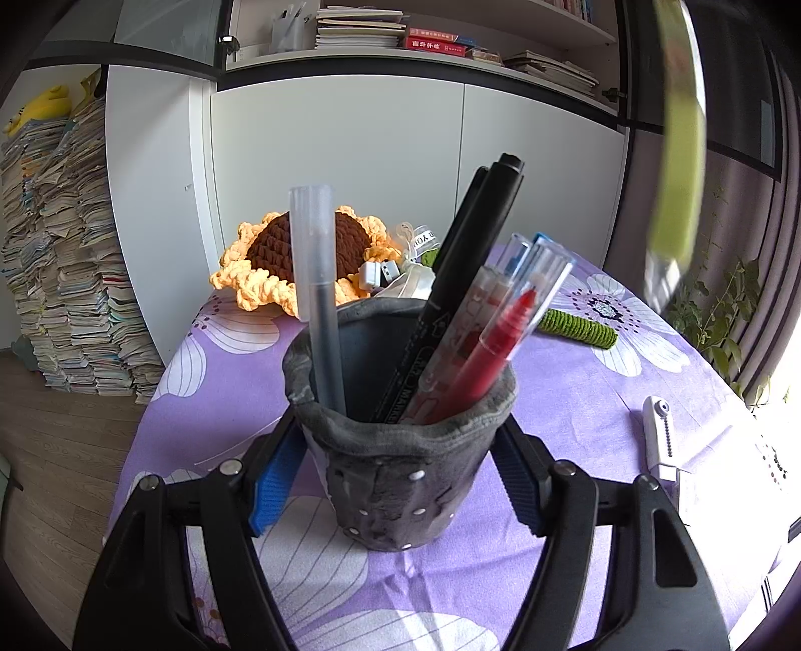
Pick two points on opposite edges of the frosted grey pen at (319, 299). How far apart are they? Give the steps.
Physical size ≈ 1.1 cm
Endpoints: (297, 301), (334, 299)
Size in pixels = √((334 - 297)² + (301 - 299)²) = 37 px
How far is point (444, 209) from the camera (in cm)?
64.0
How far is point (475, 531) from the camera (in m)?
0.128
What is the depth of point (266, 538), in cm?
11.6
